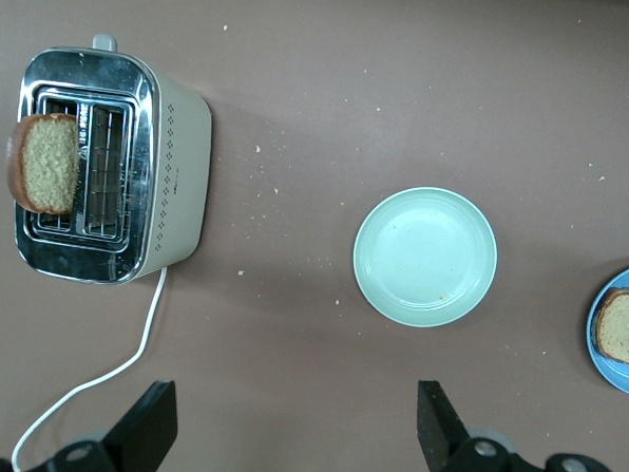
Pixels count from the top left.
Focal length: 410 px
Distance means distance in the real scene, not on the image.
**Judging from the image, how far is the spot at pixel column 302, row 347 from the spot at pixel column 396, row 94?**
0.395 metres

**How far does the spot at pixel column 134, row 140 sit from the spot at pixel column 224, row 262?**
0.242 metres

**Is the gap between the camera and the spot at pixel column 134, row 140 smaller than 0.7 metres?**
yes

